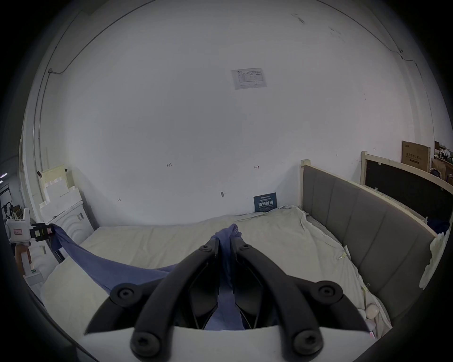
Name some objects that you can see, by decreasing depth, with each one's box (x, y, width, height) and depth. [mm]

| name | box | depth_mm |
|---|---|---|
| dark blue box | [254, 193, 23, 19] | 998 |
| white paper sheet | [231, 68, 36, 22] | 748 |

